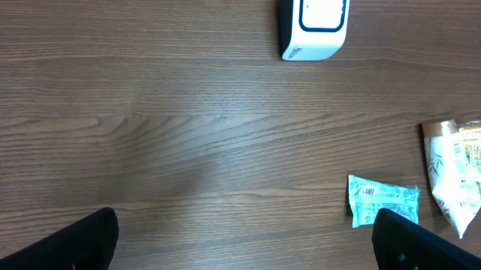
lateral correction for the teal packet @ (x=374, y=195) = 22 cm right.
approach-axis distance from fingertips to the teal packet @ (x=374, y=195) = 25 cm.
